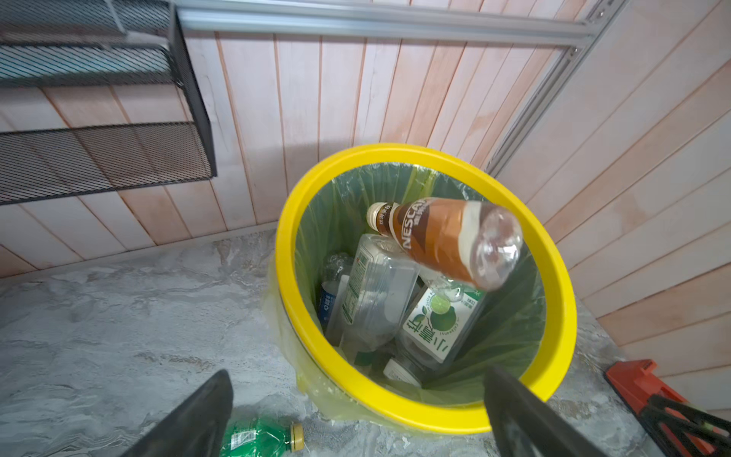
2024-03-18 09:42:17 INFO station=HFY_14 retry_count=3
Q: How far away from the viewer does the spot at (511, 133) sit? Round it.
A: around 72cm
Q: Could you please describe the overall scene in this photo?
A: A round bin with a yellow rim and a translucent green liner stands on a grey floor, holding several plastic bottles, with a brown-labelled bottle near the top. A green bottle lies on the floor nearby, and a red object is at the right edge. Behind the bin are pale wood-plank walls, a metal frame and a dark mesh rack.
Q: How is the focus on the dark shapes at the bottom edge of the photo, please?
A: Blurry and out of focus.
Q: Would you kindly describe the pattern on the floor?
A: The floor has a grey, marble-like pattern with lighter and darker streaks.
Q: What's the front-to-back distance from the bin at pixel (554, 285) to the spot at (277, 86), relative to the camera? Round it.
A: around 17cm
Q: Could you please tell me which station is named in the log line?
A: The station named in the log line is HFY_14.
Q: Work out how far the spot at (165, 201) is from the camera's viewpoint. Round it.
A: around 48cm
